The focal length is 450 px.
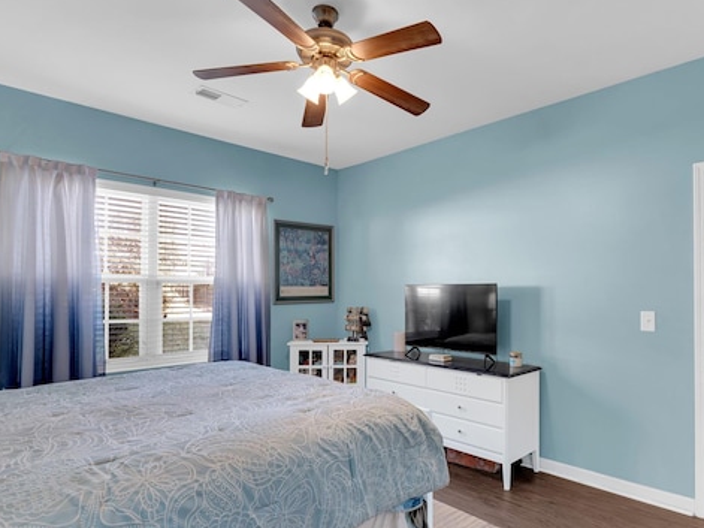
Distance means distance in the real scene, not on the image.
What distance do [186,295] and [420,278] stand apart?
205 cm

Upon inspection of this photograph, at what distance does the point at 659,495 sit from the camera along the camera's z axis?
96.3 inches

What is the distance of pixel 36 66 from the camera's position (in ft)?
9.60

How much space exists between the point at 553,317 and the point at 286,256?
257 centimetres

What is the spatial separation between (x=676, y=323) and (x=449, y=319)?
1563 millimetres

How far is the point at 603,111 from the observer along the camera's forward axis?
9.39ft

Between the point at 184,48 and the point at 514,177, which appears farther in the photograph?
the point at 514,177

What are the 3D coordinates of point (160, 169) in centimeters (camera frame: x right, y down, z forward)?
(-150, -74, 382)

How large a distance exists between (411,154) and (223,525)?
139 inches

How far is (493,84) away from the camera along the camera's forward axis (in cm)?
288

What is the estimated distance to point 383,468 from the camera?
5.87 ft

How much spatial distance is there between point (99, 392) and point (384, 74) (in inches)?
93.6

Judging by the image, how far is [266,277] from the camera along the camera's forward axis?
426 cm

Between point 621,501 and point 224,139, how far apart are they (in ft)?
13.4

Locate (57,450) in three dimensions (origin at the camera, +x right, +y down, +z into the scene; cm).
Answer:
(-95, 61, 155)

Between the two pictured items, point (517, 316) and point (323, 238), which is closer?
point (517, 316)

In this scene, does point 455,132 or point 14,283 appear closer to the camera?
point 14,283

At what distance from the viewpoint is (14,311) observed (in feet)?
10.2

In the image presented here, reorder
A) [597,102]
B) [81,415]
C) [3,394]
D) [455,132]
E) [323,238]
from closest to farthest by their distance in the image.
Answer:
[81,415]
[3,394]
[597,102]
[455,132]
[323,238]

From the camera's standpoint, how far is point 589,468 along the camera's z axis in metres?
2.80

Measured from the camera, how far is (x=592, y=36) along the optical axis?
2284mm

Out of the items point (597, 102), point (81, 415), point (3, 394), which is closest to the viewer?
point (81, 415)

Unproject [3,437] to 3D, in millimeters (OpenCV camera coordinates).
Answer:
(-1215, 617, 1700)
